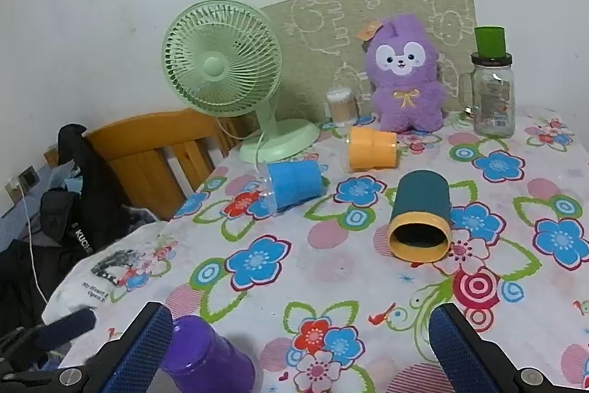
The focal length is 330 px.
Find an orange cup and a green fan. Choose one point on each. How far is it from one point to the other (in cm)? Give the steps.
Orange cup: at (370, 147), depth ≈ 47.7 cm
Green fan: at (220, 47), depth ≈ 48.0 cm
Difference in the image plane ≈ 28.9 cm
Depth difference = 48.0 - 47.7 = 0.3 cm
Total distance = √(difference in the image plane² + depth difference²) = √(28.9² + 0.3²) = 28.9 cm
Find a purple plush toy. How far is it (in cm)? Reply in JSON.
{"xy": [409, 96], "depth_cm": 54.2}
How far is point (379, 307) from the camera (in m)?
0.307
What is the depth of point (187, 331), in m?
0.238
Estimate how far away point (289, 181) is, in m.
0.456
